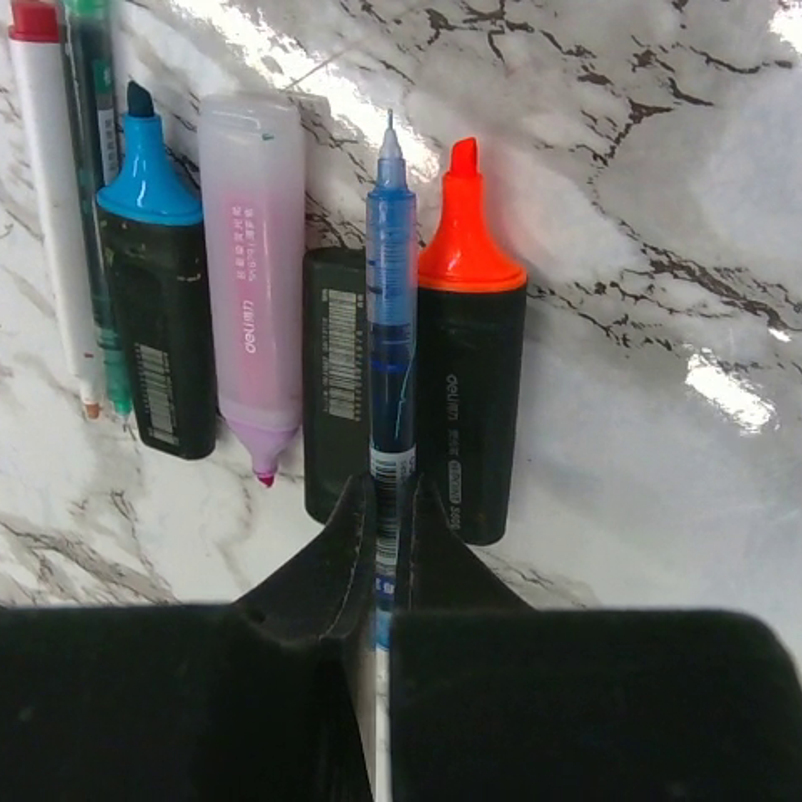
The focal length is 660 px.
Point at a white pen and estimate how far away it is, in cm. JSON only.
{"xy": [35, 32], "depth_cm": 13.9}
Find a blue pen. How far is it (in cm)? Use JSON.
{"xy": [391, 201], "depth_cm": 11.5}
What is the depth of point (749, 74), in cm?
11.3
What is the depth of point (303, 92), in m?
0.138
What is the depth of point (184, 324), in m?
0.163
